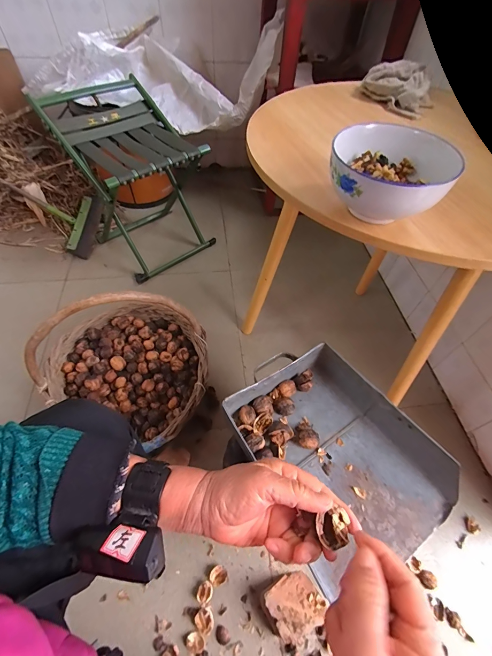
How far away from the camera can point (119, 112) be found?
3.581ft

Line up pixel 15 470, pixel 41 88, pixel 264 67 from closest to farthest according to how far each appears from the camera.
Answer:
pixel 15 470 → pixel 264 67 → pixel 41 88

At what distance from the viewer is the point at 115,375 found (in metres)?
0.791

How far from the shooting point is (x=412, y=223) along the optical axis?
0.376 metres

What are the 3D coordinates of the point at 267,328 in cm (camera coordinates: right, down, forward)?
(7.3, 0.1, 105.7)

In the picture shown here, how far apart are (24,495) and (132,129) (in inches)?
46.98

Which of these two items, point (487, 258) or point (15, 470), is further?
point (487, 258)

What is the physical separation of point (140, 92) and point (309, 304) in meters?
0.995

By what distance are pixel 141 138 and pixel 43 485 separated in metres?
1.145

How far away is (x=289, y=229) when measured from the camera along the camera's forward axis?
68.5 centimetres

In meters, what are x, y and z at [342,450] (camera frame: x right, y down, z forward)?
(0.173, 0.220, 0.551)

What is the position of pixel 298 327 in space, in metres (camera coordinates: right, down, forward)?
(0.182, -0.001, 1.060)

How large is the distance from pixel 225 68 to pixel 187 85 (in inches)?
15.19

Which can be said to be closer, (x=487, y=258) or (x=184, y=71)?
(x=487, y=258)

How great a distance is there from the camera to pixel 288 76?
3.445 ft

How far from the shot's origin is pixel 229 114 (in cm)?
112.3

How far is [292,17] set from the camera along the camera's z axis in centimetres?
92.3

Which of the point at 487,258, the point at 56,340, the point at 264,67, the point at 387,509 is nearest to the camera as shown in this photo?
the point at 487,258

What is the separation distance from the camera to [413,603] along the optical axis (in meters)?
0.218

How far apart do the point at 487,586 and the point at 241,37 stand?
2.008 m

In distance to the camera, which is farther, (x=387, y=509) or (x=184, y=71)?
(x=184, y=71)

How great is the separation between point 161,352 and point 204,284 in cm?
40.6

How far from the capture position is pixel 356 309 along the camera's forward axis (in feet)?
3.670
